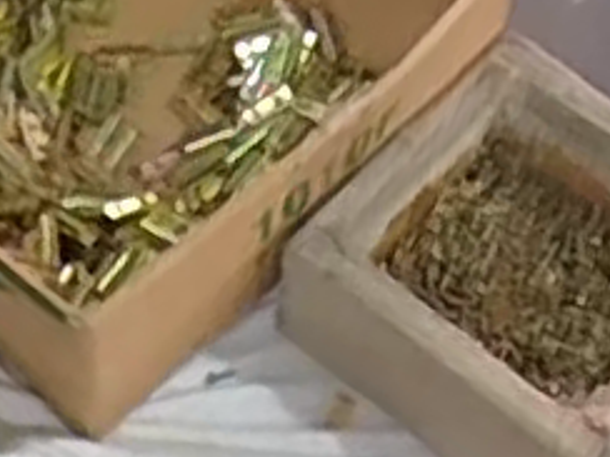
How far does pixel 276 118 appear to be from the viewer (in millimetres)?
760

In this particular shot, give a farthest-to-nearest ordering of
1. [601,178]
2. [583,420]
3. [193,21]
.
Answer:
1. [193,21]
2. [601,178]
3. [583,420]

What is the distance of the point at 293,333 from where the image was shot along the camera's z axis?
701 mm

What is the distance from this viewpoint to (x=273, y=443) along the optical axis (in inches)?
26.61

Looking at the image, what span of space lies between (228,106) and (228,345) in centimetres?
13.6

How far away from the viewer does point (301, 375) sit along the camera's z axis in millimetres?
697

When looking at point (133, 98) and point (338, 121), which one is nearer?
point (338, 121)

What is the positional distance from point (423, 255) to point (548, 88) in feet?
0.325

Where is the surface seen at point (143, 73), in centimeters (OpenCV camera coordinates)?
(-8.5, -8.2, 78.7)

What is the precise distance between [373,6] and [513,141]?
0.107 meters

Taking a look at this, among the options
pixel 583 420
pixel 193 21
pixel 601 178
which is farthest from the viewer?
pixel 193 21

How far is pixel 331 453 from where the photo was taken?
67.5 cm

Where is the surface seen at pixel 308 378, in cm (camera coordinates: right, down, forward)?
(0.2, 6.8, 69.6)

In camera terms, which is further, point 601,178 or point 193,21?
point 193,21

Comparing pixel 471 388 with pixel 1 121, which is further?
pixel 1 121

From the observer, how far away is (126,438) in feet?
2.204

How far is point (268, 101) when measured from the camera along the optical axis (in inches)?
30.19

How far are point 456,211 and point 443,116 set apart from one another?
0.201 ft

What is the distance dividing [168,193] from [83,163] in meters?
0.045

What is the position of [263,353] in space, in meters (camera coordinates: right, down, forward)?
(-0.019, 0.058, 0.704)

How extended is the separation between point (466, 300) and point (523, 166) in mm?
77

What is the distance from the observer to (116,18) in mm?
812

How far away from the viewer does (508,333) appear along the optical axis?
70.5 centimetres
